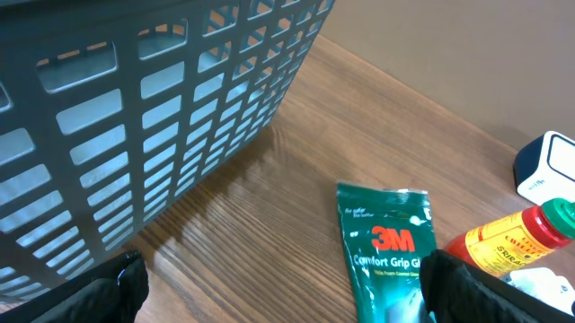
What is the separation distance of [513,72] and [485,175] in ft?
0.693

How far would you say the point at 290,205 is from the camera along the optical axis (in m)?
0.375

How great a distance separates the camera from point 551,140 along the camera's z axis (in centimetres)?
53.5

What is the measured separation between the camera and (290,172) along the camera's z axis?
16.03 inches

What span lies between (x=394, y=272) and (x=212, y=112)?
27.7 centimetres

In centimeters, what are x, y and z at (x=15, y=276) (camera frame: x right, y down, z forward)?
(-15.5, 6.5, 16.4)

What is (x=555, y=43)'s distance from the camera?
0.507m

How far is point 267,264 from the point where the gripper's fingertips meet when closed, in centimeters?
23.9

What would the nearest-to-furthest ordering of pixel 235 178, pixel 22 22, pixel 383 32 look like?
1. pixel 22 22
2. pixel 235 178
3. pixel 383 32

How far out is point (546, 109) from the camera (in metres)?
0.573

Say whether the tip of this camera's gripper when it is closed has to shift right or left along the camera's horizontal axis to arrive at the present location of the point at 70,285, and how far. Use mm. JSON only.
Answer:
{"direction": "left", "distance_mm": 51}

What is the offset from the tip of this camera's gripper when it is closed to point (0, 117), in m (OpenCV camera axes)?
(-0.095, -0.049, 0.001)

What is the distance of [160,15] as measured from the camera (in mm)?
120

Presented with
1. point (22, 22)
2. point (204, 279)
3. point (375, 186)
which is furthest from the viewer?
point (375, 186)

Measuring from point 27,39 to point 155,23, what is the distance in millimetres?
46

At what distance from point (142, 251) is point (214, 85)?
0.189 metres

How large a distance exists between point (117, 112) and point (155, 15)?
0.162ft

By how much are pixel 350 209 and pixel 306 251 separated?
0.277 ft

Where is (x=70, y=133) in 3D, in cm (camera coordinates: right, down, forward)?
(-9.4, -1.2, 12.4)

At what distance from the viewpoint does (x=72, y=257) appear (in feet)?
0.657

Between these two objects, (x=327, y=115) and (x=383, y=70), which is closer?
(x=327, y=115)

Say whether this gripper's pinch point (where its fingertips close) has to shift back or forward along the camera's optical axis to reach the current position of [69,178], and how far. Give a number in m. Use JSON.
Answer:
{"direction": "forward", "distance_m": 0.047}

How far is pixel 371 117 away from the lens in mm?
548

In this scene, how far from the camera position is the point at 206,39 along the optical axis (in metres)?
0.155

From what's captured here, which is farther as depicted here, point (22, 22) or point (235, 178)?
point (235, 178)

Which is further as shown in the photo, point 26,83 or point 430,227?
point 430,227

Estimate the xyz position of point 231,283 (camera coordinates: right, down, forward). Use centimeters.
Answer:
(-5.9, 12.4, 29.7)
